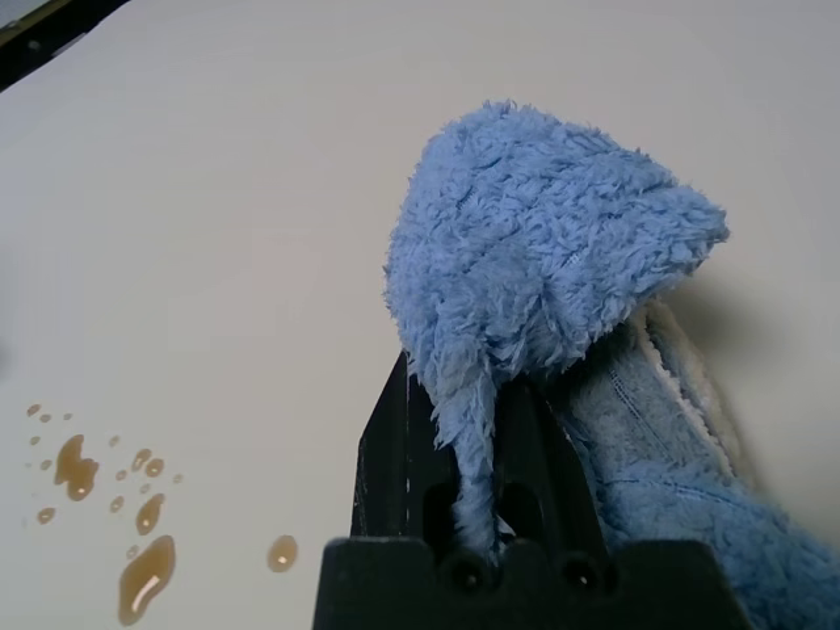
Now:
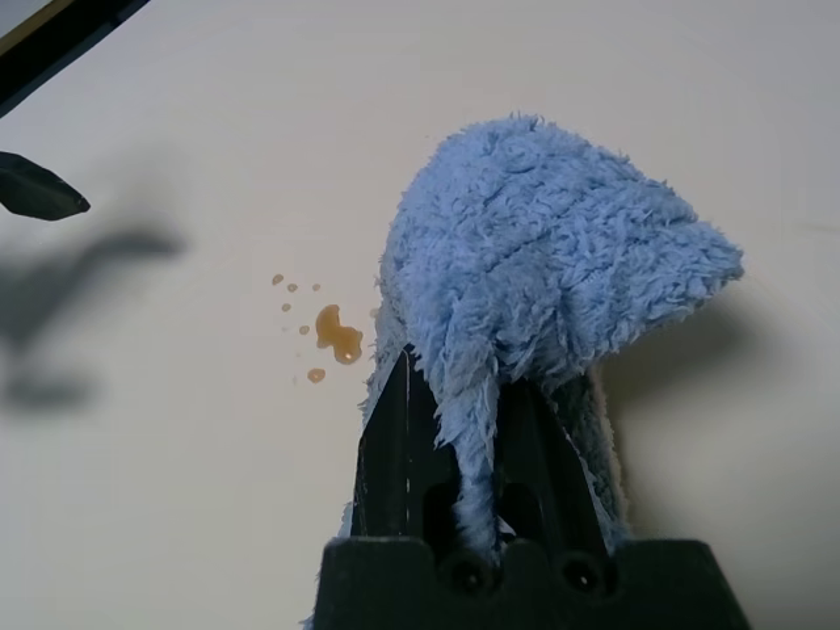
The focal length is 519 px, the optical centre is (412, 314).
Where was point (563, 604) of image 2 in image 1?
on the gripper
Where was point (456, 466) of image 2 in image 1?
on the gripper
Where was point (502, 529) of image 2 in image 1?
on the gripper
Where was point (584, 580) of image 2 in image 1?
on the gripper
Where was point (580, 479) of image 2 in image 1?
on the gripper
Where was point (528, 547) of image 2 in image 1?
on the gripper
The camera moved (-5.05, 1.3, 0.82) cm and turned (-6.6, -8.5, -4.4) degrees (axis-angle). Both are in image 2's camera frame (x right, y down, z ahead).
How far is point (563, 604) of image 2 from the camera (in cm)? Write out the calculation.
Same point in image 1: it moves with the camera, so can't triangulate
Depth ≈ 5.7 cm
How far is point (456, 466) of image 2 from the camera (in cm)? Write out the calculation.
Same point in image 1: it moves with the camera, so can't triangulate
Depth ≈ 8.2 cm
